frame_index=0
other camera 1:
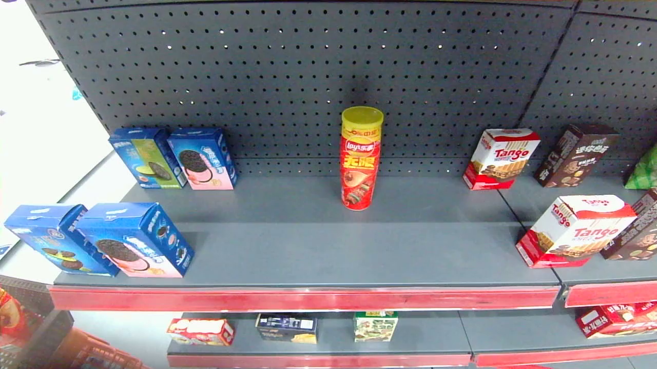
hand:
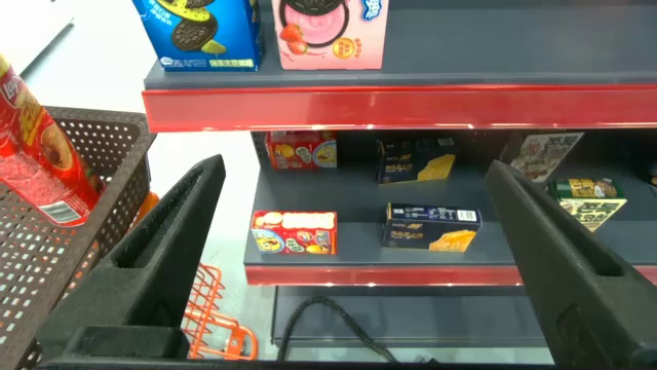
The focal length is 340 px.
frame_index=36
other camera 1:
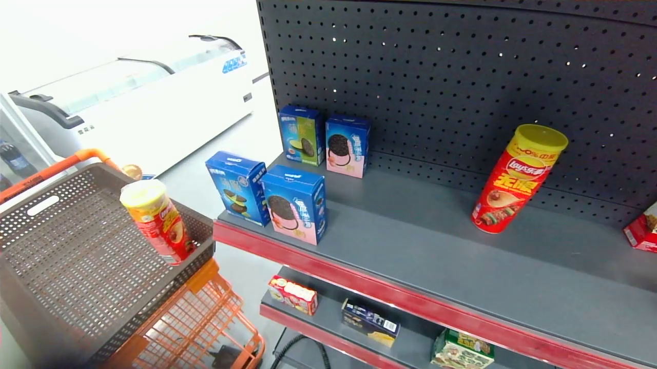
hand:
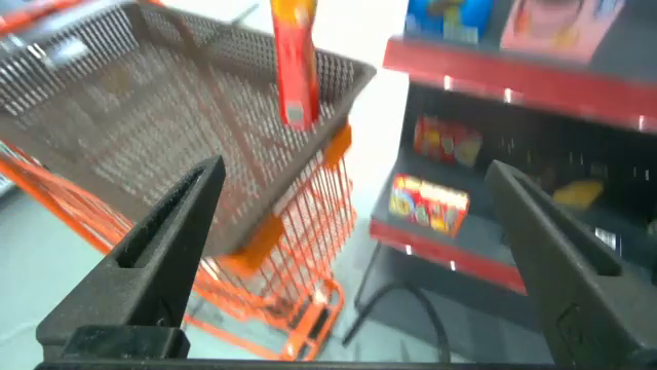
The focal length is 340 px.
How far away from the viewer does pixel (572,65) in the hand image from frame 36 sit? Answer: About 32.8 cm.
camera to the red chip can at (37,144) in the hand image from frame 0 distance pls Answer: About 28.2 cm.
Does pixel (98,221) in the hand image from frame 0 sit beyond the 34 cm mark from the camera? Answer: No.
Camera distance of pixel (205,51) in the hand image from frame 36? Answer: About 56.9 cm.
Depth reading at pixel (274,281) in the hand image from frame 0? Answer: About 59.6 cm.
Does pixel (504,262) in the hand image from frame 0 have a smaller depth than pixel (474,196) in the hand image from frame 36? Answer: Yes.
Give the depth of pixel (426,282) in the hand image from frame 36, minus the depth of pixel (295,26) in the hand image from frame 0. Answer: 72.0 cm.
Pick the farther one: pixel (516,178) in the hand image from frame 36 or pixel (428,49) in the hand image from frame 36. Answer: Pixel (428,49) in the hand image from frame 36.
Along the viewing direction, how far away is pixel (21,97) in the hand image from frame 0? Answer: About 27.2 cm.
